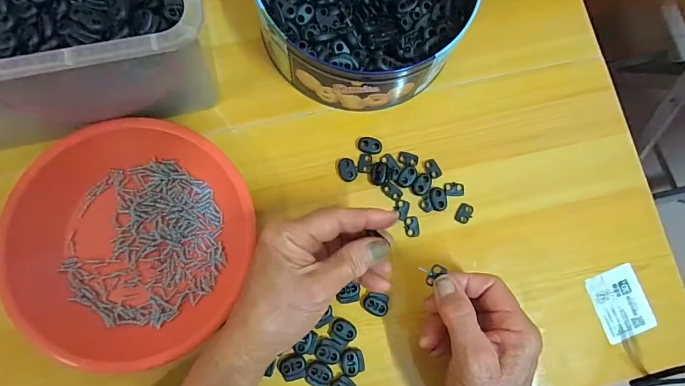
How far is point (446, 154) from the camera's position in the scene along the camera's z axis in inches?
13.99

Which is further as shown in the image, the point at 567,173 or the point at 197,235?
the point at 567,173

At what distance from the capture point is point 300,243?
25.5 centimetres

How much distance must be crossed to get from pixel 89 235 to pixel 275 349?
201 mm

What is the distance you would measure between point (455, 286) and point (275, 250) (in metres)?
0.14

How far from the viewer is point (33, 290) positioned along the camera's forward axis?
294 millimetres

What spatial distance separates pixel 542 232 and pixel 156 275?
13.75 inches

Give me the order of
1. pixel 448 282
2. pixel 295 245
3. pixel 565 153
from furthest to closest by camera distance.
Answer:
1. pixel 565 153
2. pixel 448 282
3. pixel 295 245

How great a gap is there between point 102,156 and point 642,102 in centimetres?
79.7

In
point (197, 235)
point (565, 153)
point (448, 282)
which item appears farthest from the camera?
point (565, 153)

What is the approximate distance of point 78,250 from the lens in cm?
32.1

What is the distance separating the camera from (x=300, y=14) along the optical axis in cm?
32.7

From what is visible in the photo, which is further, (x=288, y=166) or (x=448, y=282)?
(x=288, y=166)

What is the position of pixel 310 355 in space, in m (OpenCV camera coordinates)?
(-0.027, 0.136, 0.318)

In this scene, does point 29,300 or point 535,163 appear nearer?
point 29,300

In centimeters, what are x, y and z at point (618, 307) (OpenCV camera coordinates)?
(24.9, 10.3, 34.3)

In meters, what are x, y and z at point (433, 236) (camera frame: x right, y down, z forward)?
(0.082, 0.039, 0.341)

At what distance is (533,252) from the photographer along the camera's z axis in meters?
0.36

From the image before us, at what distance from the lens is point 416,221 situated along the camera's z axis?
342 millimetres

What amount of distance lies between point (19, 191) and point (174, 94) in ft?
0.46

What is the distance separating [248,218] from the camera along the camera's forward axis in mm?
309

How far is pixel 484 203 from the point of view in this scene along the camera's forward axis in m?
0.35

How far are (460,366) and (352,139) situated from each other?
0.674 feet
